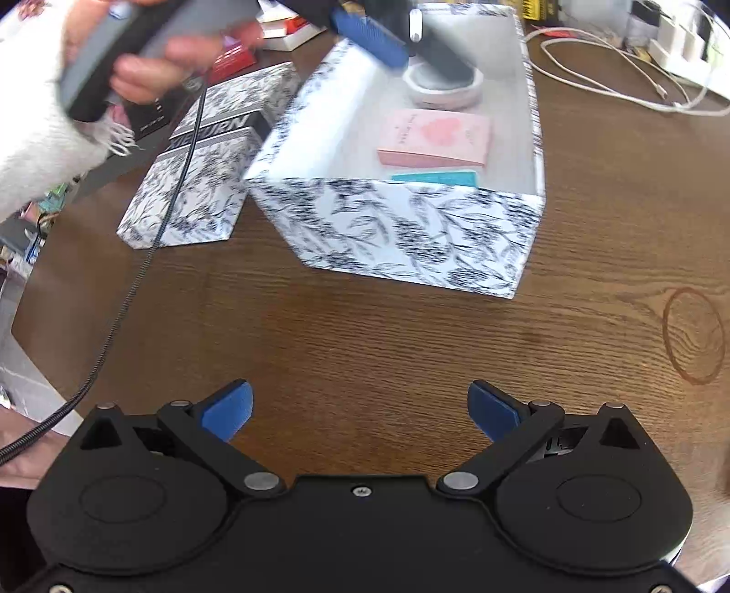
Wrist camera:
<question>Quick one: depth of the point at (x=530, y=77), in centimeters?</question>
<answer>15.9 centimeters</answer>
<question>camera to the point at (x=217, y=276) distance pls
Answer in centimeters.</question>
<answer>29.0 centimeters</answer>
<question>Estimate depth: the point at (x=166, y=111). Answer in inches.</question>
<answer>18.7 inches</answer>
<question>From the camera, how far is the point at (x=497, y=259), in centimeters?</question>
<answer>17.4 centimeters</answer>
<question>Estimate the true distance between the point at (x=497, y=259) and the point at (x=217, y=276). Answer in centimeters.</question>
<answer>23.5 centimeters</answer>
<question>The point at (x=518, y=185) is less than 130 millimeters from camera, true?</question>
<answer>no</answer>
